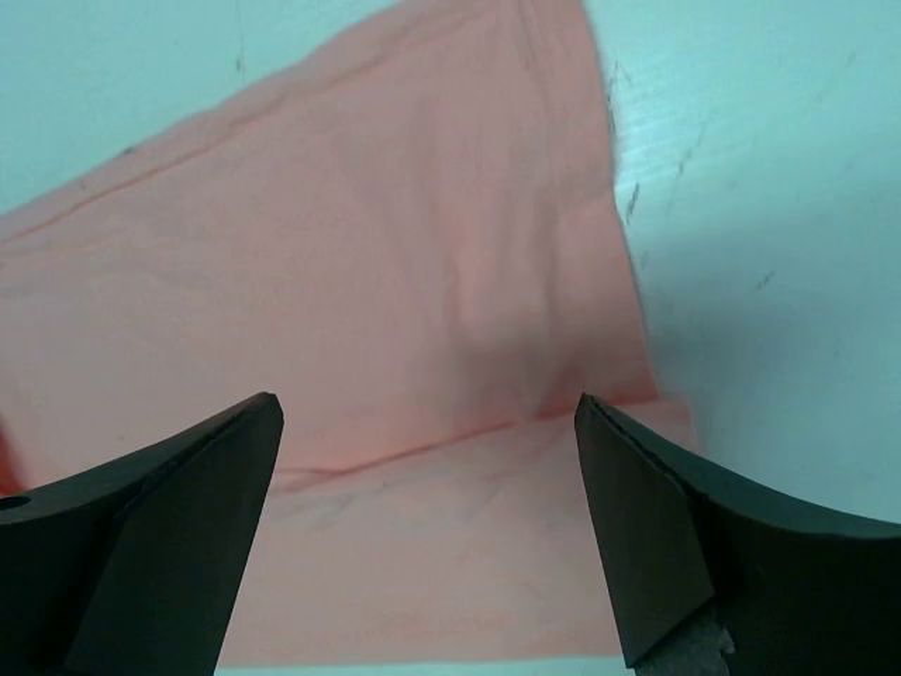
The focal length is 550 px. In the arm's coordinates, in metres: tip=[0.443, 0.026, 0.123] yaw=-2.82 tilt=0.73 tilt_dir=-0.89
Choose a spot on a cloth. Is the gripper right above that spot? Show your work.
Cloth: pixel (376, 240)
Spot straight below the gripper: (509, 334)
Gap right in the image ≈ -0.064 m
Gap up in the image ≈ 0.041 m
Image right, in the arm's axes = (cos(yaw), sin(yaw)) = (cos(-2.82), sin(-2.82)) = (-0.949, -0.316)
Image up, in the arm's axes = (-sin(yaw), cos(yaw)) = (0.316, -0.949)
Move = gap right · image right + gap up · image up = -0.064 · (-0.949, -0.316) + 0.041 · (0.316, -0.949) = (0.074, -0.019) m
New position = tip + move = (0.443, 0.026) + (0.074, -0.019) = (0.517, 0.007) m
Length of the move = √(0.074² + (-0.019)²) = 0.076 m
Lined up (within 0.02 m)? 0.076 ≥ 0.02, so no
